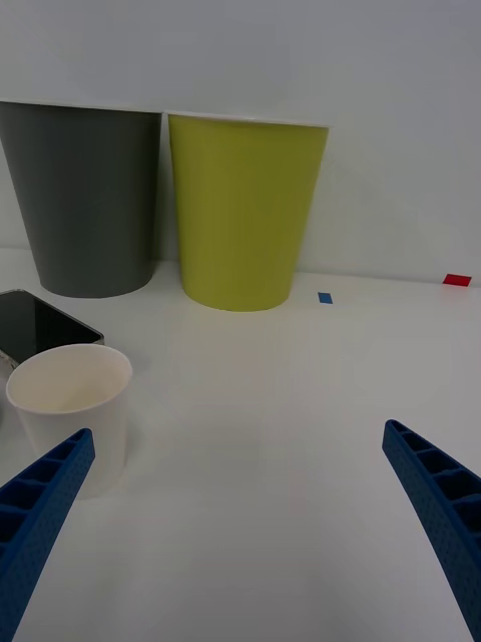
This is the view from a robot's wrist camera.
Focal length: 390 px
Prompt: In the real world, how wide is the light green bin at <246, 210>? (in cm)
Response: 16.4 centimeters.

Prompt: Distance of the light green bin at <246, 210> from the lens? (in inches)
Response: 17.6 inches.

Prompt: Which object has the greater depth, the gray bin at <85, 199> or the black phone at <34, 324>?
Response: The gray bin.

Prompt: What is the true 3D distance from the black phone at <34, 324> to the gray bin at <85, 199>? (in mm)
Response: 162 millimeters.

